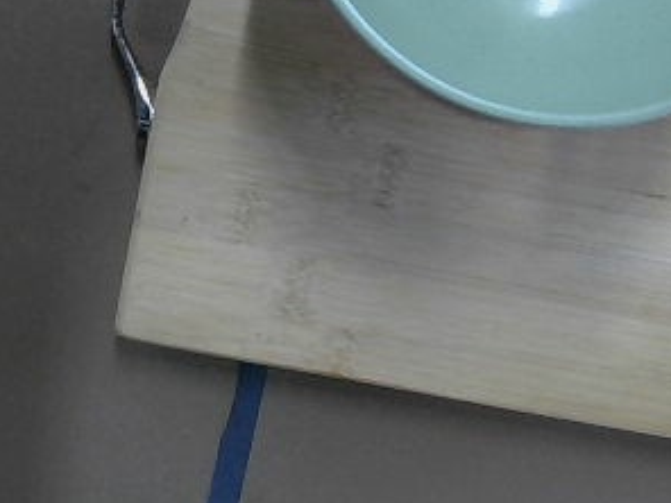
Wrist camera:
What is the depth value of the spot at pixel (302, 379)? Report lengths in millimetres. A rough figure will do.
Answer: About 327 millimetres
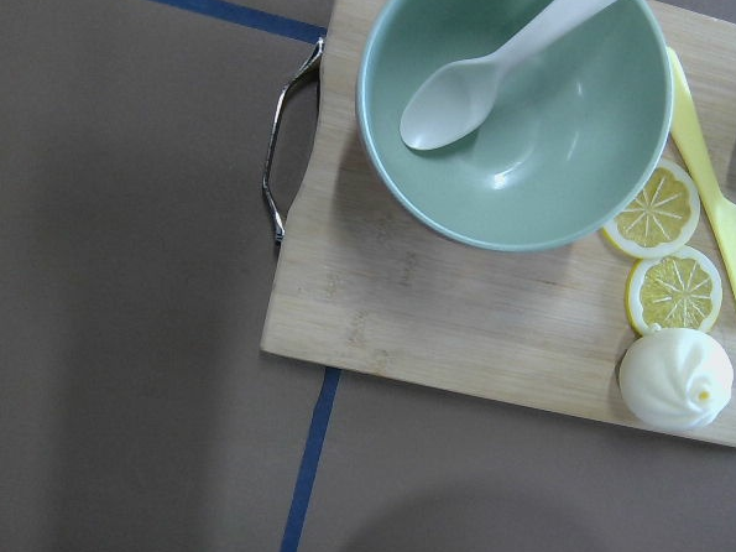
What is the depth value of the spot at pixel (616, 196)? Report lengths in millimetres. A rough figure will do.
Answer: About 255 millimetres
